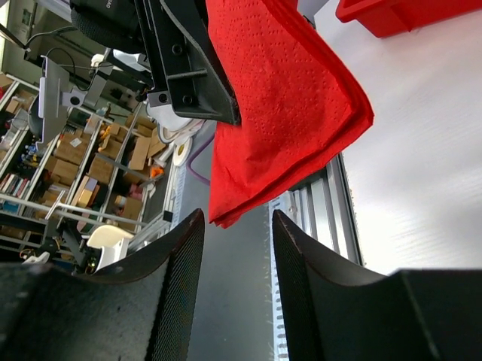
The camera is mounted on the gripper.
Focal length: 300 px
### I need to center on the red paper napkin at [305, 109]. Shift left or right?
It's right for the red paper napkin.

### Along the viewing direction, how far away is the red paper napkin? No need to be exact.
I'd estimate 10 cm.

